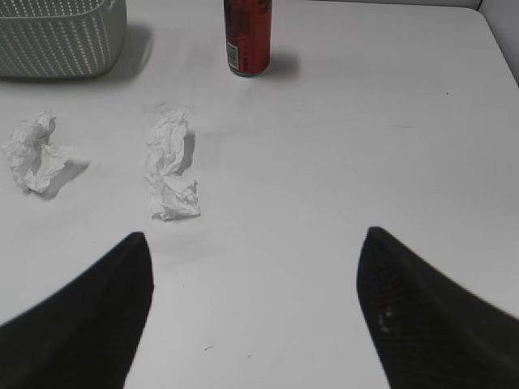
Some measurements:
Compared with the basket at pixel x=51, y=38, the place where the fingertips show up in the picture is lower.
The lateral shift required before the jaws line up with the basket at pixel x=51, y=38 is 221 mm to the left.
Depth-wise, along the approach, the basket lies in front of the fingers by 376 mm.
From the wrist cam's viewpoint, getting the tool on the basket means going up.
